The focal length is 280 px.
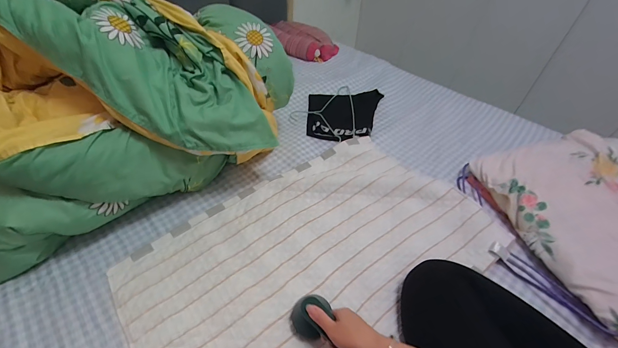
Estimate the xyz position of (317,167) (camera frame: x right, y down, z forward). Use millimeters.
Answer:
(22, -19, 791)

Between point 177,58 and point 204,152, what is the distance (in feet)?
0.663

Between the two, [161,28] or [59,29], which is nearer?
[59,29]

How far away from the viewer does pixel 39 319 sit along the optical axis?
51.3 centimetres

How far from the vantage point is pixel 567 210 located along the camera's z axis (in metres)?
0.650

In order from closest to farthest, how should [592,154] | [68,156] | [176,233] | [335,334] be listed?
[335,334] → [68,156] → [176,233] → [592,154]

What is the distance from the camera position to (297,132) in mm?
904

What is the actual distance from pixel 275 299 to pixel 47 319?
42.3cm

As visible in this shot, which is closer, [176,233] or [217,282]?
[217,282]

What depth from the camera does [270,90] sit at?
0.716 meters

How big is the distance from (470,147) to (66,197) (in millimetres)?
997

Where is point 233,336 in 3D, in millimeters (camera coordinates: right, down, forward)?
(-136, 293, 505)

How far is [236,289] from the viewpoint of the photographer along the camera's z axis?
1.847 feet

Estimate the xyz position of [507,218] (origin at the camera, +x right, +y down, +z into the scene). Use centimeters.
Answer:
(47.4, 10.7, 68.1)

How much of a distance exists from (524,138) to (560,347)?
2.000 feet

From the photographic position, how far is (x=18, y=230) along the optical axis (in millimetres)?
479

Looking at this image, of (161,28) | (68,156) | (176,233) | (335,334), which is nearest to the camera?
(335,334)

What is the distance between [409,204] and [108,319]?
68.5 cm

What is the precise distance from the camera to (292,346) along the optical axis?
49.9cm

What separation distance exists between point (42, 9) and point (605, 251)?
44.58 inches

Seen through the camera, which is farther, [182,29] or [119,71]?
[182,29]

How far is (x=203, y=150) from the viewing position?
0.574 meters

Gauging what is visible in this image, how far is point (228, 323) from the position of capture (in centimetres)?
52.1
